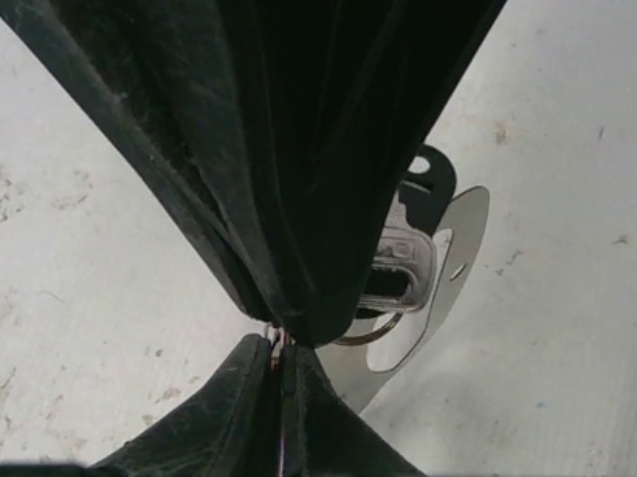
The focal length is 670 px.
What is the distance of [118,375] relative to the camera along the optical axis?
317 mm

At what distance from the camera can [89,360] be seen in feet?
1.059

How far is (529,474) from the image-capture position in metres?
0.265

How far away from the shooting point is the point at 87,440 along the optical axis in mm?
310

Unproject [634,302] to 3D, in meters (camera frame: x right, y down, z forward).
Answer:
(0.130, 0.027, 0.277)

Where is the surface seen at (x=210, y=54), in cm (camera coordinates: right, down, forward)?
(-1.0, -1.7, 6.3)

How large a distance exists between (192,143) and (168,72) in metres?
0.011

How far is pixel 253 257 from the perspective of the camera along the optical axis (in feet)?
0.308

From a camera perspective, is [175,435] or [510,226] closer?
[175,435]

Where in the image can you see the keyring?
(459, 228)

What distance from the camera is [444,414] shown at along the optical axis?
0.279 m

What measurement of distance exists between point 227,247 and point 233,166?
27mm

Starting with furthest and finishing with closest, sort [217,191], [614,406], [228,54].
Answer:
[614,406], [217,191], [228,54]

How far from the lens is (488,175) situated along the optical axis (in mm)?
307

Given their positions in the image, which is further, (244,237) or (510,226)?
(510,226)

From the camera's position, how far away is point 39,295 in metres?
0.340

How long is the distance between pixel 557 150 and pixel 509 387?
10.8cm

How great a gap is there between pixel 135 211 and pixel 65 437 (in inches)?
4.57
